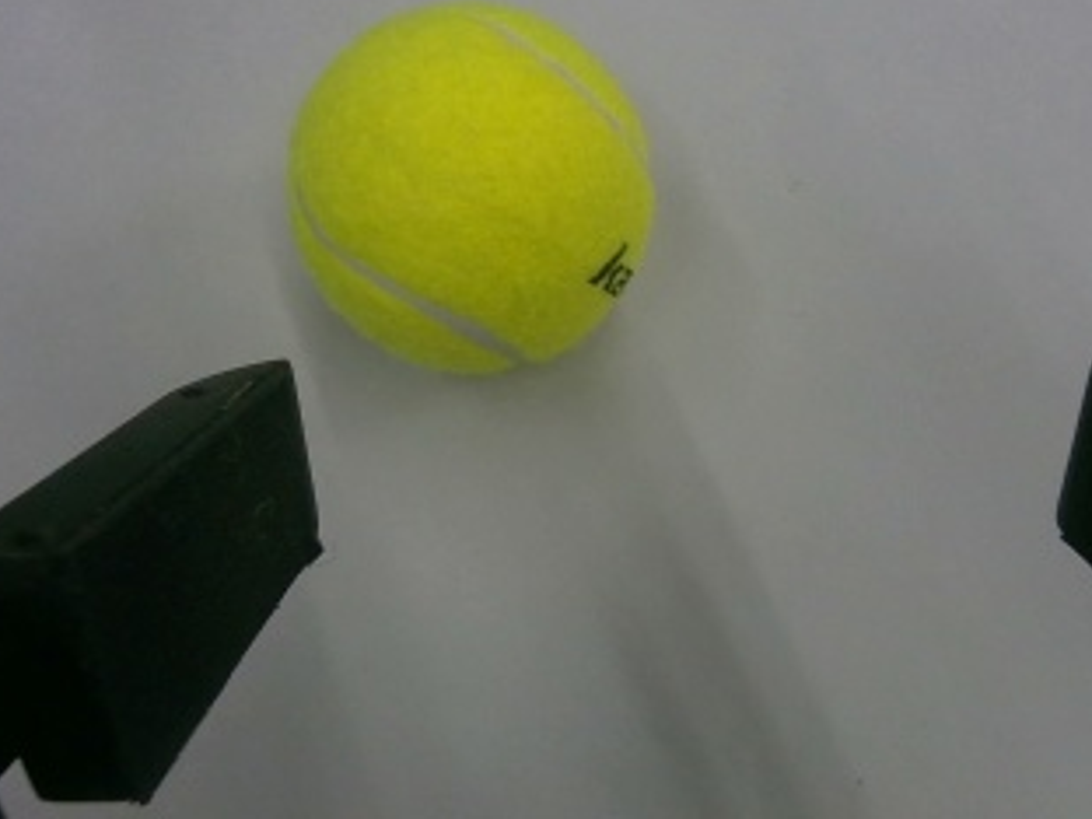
### Is the width of the ball located at x=470, y=187 above 10 cm?
no

### At what distance from the camera does the ball located at x=470, y=187 appear? Use a full sentence.
From where the picture was taken, the ball located at x=470, y=187 is about 11.4 cm away.

